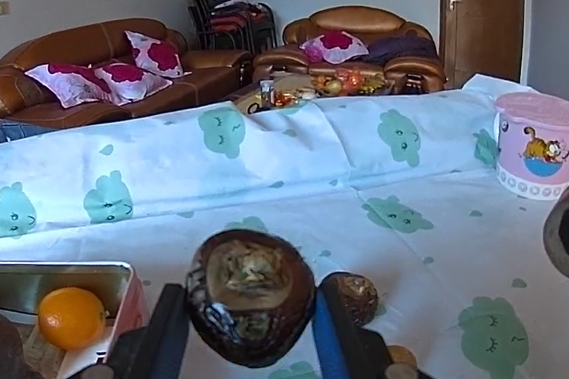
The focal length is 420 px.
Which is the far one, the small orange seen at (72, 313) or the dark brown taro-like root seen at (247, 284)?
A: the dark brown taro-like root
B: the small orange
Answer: B
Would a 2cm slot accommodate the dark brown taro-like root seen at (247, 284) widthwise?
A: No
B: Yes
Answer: A
